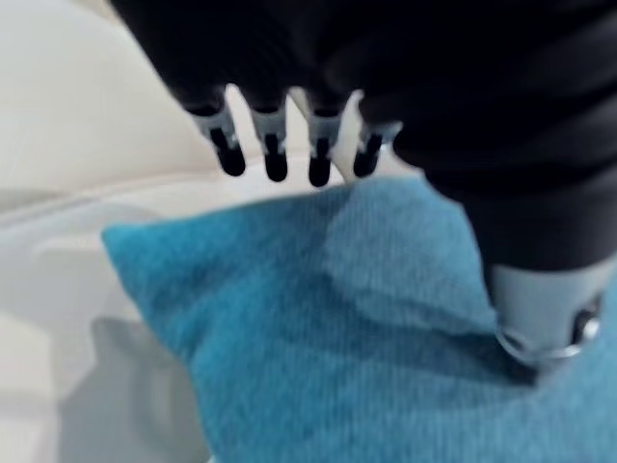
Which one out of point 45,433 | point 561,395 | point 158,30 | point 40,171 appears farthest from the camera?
point 40,171

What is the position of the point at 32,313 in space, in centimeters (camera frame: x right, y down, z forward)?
(-14.1, 3.6, 14.4)

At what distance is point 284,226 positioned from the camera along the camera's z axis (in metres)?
0.153

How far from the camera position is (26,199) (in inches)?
6.43

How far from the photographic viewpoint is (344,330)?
0.115 m

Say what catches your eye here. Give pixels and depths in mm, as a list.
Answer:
- blue cloth [318, 328]: 119 mm

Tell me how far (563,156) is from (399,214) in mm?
94

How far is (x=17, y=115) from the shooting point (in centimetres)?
17.8

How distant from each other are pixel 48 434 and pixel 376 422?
5.86 inches

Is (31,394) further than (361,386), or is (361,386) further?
(31,394)

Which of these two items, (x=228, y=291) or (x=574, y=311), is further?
(x=228, y=291)

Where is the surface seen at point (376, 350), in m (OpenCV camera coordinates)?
(0.023, 0.040, 0.108)

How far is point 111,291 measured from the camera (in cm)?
17.2

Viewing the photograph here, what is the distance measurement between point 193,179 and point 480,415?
250 mm

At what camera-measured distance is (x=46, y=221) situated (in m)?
0.165

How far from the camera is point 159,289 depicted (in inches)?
5.85

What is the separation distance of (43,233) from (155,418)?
4.71 inches

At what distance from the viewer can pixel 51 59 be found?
21.0 centimetres
